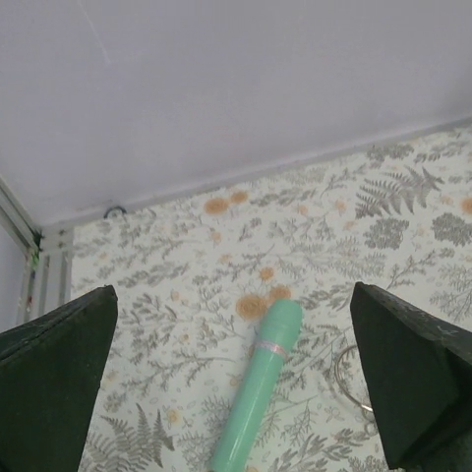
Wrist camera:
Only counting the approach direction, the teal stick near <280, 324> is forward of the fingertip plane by 15.4 cm.
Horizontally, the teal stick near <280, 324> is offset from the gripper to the right.
